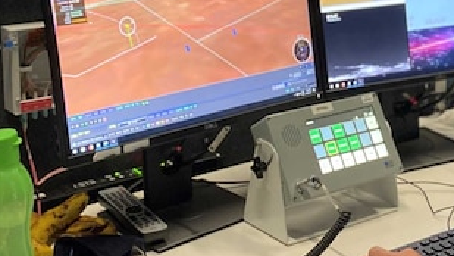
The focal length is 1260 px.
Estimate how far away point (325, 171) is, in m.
2.099
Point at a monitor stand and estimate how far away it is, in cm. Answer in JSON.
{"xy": [184, 199], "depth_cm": 219.8}
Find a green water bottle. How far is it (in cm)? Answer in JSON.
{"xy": [3, 222], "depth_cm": 182.7}
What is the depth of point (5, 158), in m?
1.800
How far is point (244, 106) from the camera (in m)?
2.145
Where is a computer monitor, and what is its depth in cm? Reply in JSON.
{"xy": [175, 52], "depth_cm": 205.5}
